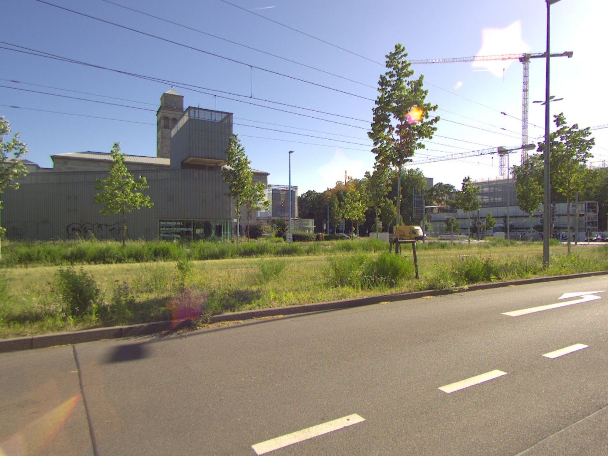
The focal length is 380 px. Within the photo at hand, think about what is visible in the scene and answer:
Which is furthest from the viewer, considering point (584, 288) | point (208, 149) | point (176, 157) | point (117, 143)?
point (176, 157)

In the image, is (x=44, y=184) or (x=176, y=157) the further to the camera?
(x=176, y=157)

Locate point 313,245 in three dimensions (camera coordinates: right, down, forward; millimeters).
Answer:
(461, 871, 20028)

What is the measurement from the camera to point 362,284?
851 cm

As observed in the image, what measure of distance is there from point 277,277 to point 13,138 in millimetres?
12805

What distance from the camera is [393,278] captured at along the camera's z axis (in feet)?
30.6

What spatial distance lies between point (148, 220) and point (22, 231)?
394 inches

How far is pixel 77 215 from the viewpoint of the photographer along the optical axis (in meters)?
32.3

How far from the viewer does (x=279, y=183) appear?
2395 inches

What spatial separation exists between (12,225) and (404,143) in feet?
109

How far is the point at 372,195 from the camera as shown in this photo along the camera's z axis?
25.3m

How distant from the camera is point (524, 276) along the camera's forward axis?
35.1 feet

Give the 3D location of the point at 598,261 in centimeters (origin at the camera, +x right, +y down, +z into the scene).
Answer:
(1047, 116, 1418)

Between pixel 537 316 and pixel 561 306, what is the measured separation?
1121 millimetres

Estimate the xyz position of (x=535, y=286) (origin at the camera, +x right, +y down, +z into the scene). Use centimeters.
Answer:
(567, 138, 969)

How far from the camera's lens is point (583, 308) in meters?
7.36

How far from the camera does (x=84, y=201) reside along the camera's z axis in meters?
32.5

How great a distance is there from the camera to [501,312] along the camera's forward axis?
678 cm

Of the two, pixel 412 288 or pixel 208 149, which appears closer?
pixel 412 288

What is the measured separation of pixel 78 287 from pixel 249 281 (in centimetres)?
410

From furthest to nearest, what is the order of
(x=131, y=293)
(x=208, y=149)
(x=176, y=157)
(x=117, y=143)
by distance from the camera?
1. (x=176, y=157)
2. (x=208, y=149)
3. (x=117, y=143)
4. (x=131, y=293)

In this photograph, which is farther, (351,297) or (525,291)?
(525,291)

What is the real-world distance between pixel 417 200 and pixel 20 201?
48421mm
